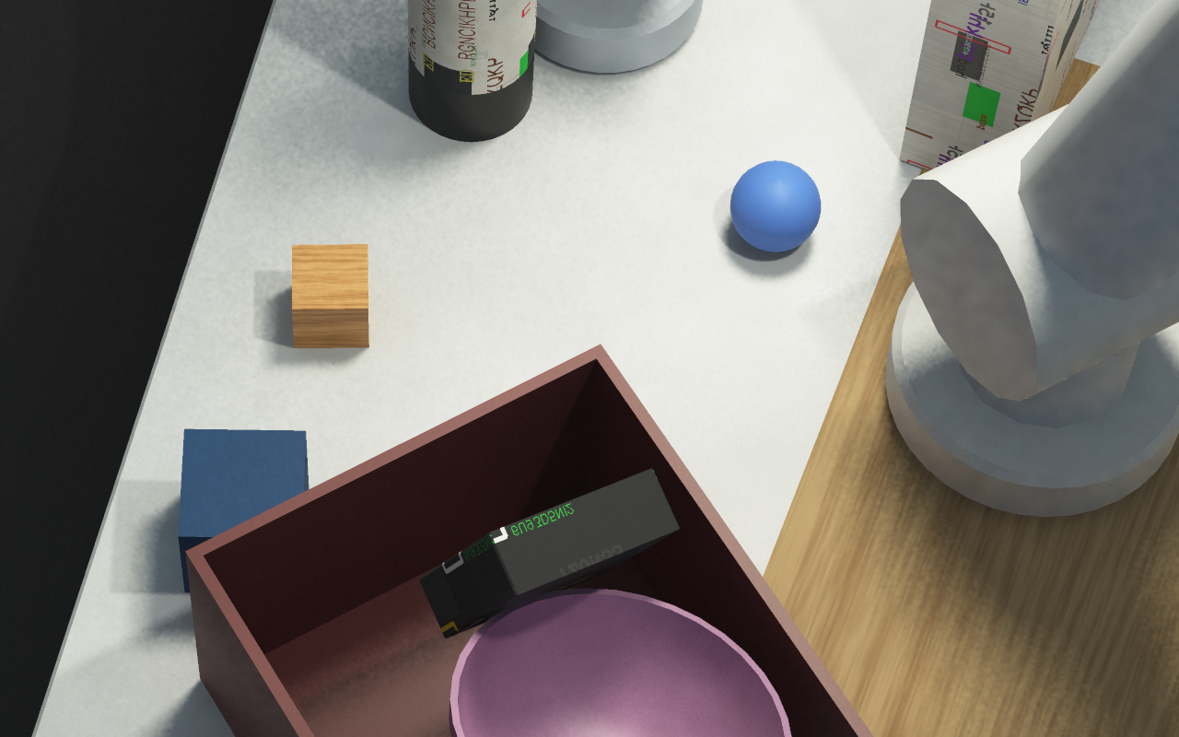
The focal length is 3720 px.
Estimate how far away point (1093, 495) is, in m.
1.673
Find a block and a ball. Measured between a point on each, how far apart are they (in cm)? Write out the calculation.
Block: pixel (330, 296), depth ≈ 169.4 cm
Ball: pixel (776, 205), depth ≈ 172.3 cm
Gap across the image ≈ 20.9 cm
Depth gap = 172.3 - 169.4 = 2.9 cm
Total distance = √(gap across the image² + depth gap²) = √(20.9² + 2.9²) = 21.1 cm
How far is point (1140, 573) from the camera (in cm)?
167.6
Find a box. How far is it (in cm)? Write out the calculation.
Position in the image: (549, 552)
Edges: (429, 601), (668, 503)
Apparent span = √((668 - 429)² + (601 - 503)²) = 258 px
True span ≈ 10.8 cm
Distance from the camera = focal length × true span / apparent span = 3720 × 10.8 / 258 = 155.7 cm
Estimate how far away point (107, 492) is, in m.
2.345
